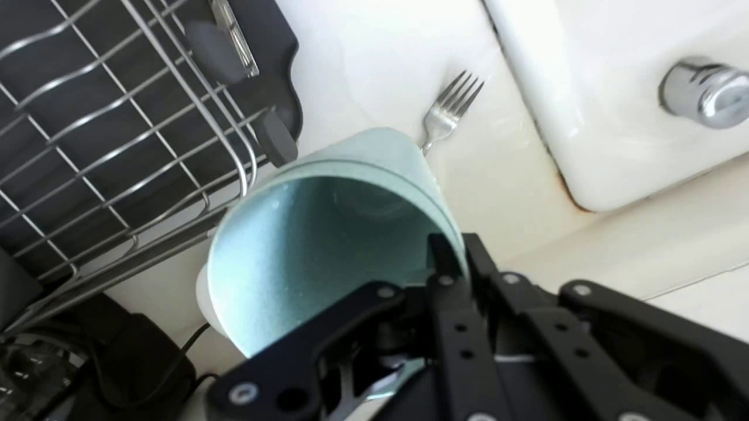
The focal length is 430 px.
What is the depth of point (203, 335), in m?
0.540
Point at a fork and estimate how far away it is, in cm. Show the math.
Pixel: (443, 120)
Endpoints: (433, 103), (459, 120)
Span in pixels = sqrt((459 - 433)**2 + (120 - 103)**2) = 31 px
True span ~ 2.8 cm
Depth = focal length * true span / span in pixels = 430 * 2.8 / 31 = 38.8 cm
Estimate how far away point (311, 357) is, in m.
0.094
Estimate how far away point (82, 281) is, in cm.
42.5
